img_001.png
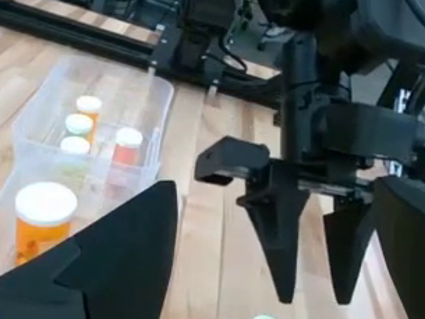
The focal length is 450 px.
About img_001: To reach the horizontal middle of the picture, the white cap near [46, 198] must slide right.
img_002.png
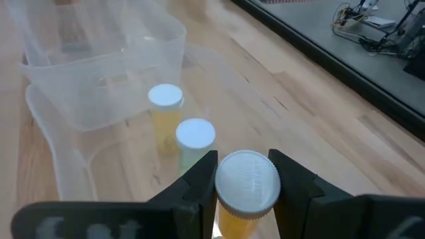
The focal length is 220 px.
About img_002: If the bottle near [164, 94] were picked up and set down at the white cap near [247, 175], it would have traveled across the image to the right.
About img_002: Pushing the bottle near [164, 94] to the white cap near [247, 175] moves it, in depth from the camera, closer
